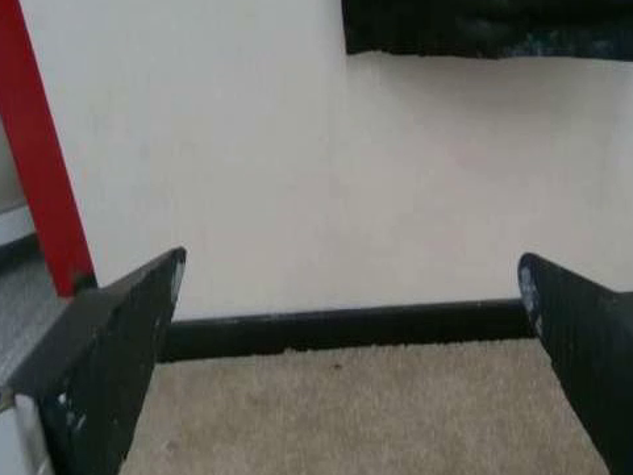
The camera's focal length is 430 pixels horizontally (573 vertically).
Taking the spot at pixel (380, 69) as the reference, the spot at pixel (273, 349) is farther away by 13.2cm.
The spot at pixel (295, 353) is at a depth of 59.5cm.
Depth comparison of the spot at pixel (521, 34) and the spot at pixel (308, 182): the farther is the spot at pixel (308, 182).
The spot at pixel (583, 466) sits 44.7cm from the camera.
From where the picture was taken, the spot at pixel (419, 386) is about 53.8cm away.
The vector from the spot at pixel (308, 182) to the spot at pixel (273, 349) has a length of 19.5cm.
